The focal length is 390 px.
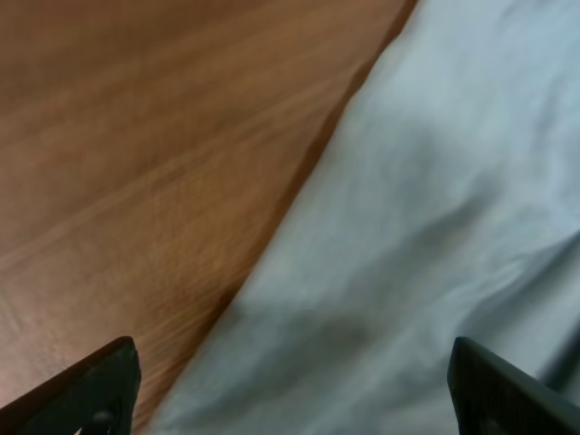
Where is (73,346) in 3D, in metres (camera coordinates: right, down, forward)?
(-0.069, 0.041, 0.126)

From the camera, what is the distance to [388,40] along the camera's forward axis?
173mm

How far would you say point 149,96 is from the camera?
0.145 metres

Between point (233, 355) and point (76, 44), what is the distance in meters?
0.125

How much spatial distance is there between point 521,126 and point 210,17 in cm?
14.8

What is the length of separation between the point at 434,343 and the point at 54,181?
0.151 m

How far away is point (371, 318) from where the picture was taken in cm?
14.9

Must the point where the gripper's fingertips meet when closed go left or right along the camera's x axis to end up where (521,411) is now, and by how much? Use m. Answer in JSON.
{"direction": "right", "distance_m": 0.039}

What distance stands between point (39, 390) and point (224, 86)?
4.65 inches

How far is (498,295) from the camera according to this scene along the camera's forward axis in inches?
6.45

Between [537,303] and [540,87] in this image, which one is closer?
[537,303]

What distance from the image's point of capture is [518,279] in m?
0.168

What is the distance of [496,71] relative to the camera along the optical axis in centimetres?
18.4

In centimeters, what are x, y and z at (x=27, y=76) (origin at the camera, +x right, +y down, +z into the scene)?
(-9.1, -4.9, 13.6)

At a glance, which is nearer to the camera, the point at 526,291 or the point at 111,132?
the point at 111,132

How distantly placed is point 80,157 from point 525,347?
18.9cm

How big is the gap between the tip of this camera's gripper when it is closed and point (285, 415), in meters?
0.054

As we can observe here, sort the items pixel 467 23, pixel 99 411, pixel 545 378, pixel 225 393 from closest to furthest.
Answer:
pixel 99 411 < pixel 225 393 < pixel 545 378 < pixel 467 23

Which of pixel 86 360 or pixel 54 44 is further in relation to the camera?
pixel 54 44

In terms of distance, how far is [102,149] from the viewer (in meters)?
0.138

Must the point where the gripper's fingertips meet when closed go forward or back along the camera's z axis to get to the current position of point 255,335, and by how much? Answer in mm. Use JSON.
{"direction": "forward", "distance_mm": 44}

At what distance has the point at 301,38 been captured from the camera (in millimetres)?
163

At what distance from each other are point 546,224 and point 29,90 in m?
0.216

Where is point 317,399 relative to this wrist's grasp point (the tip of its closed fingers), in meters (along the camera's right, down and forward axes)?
(0.009, 0.031, 0.045)

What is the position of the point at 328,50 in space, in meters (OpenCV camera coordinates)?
(0.016, -0.071, 0.165)

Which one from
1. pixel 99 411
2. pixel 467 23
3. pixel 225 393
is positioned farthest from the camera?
pixel 467 23

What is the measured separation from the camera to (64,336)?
126 mm
